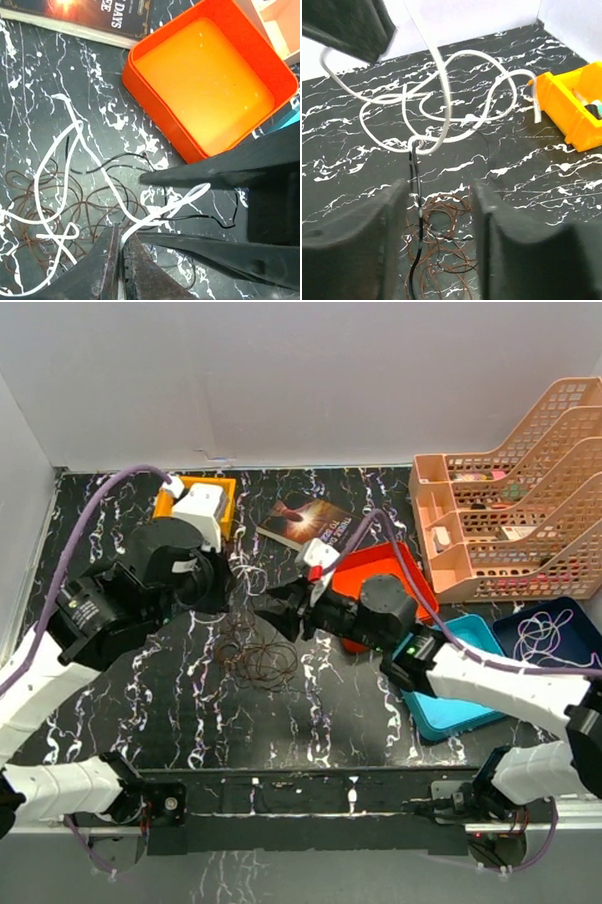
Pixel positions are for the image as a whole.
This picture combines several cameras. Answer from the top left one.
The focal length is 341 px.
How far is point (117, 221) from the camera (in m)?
0.46
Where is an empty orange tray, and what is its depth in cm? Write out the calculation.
Position in the image: (207, 83)
Opposite edges: (153, 121), (261, 34)
Size in pixels = √((261 − 153)² + (121 − 34)²) = 139 px
Actual size ≈ 19.7 cm
Distance = focal length × actual size / size in pixels = 341 × 19.7 / 139 = 48.3 cm
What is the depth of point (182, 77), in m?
0.50
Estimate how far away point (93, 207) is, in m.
0.45
